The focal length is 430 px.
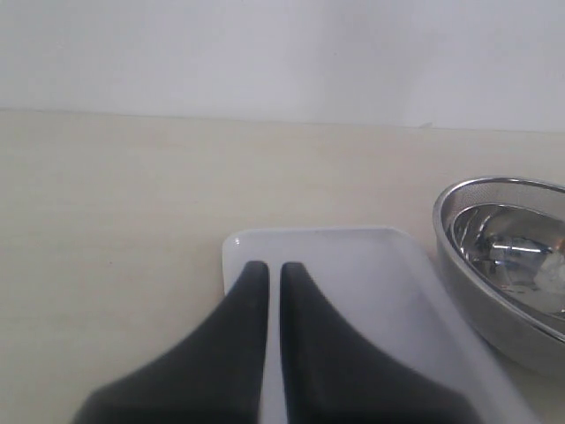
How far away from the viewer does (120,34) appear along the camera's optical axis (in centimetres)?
60.7

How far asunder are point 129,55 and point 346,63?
318mm

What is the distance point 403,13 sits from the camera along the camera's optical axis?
2.061 ft

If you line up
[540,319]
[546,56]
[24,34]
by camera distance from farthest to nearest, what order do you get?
[546,56] > [24,34] > [540,319]

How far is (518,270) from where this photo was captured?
36.4cm

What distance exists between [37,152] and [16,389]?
34.7 centimetres

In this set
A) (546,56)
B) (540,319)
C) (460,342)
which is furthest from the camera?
(546,56)

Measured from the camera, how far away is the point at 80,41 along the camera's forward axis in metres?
0.61

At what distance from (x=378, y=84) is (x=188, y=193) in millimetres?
364

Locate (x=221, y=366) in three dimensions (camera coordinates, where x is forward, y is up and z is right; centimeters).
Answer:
(6.5, -2.6, -0.9)

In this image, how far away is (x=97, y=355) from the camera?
305 mm

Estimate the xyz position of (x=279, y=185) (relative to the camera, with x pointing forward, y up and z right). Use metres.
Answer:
(0.529, 0.008, -0.002)

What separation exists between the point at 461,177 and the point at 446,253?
0.971 feet

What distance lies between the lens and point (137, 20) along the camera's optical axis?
59.8 cm

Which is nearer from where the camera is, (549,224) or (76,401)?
(76,401)

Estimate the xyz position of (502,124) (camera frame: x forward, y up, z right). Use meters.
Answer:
(0.752, 0.117, 0.380)

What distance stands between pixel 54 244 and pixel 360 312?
28.2cm

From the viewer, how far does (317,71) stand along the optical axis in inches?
26.14

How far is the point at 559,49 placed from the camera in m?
0.68

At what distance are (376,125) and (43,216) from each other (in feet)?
1.67

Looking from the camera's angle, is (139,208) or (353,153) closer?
(139,208)

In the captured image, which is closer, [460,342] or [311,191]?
[460,342]

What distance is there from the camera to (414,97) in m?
0.71
